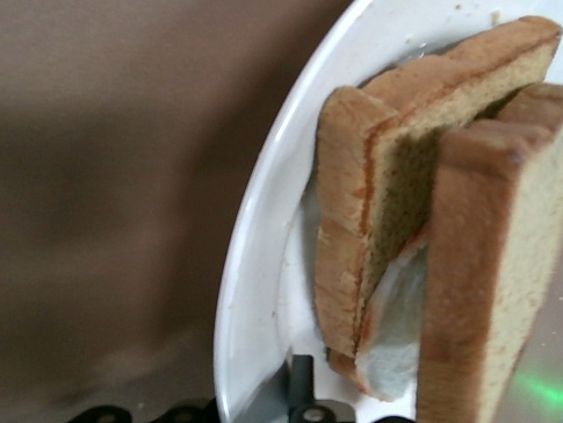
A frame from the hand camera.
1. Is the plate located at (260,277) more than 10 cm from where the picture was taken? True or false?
True.
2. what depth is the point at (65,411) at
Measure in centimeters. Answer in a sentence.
It's 12.3 cm away.
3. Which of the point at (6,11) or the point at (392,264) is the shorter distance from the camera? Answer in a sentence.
The point at (6,11) is nearer.
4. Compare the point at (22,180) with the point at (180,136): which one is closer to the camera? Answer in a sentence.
The point at (22,180) is the nearer one.
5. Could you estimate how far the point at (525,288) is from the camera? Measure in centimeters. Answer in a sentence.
The camera is 15.2 cm from the point at (525,288).
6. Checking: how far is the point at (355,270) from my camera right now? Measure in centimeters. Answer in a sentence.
I'd say 13.4 cm.
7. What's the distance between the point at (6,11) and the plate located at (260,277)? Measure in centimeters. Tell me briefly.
approx 7.9 cm
